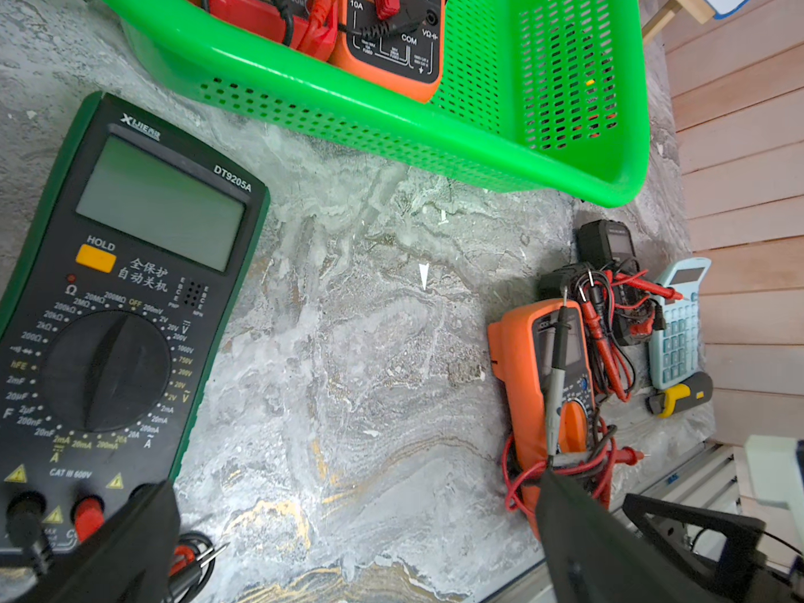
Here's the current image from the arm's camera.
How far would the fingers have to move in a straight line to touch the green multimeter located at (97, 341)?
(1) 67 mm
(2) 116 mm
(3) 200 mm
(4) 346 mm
(2) 116 mm
